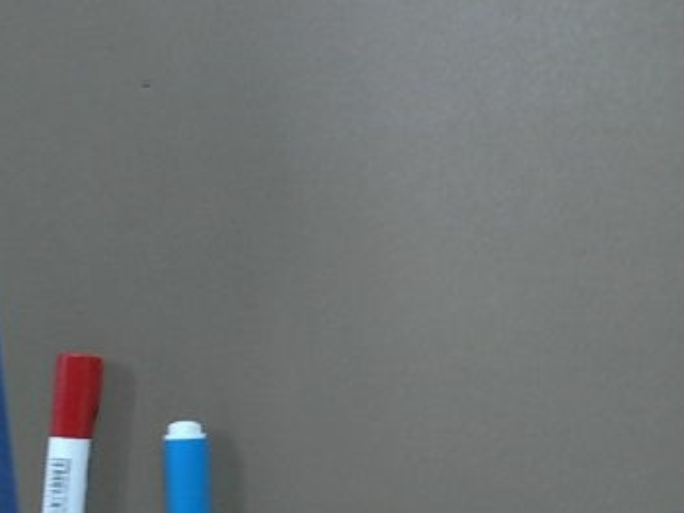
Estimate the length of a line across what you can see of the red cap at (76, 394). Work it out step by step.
Physical size: about 3.1 cm
Opposite edges: (72, 437), (81, 354)
Apparent size = sqrt((81 - 72)^2 + (437 - 354)^2) = 83 px
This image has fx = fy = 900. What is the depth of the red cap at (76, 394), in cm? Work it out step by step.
Distance = focal length * physical size / apparent size = 900 * 3.1 / 83 = 33.6 cm
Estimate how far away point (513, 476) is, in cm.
32.0
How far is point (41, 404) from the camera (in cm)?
34.3
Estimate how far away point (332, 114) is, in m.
0.337
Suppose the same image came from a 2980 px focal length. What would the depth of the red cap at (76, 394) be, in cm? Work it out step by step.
Distance = focal length * physical size / apparent size = 2980 * 3.1 / 83 = 111.3 cm
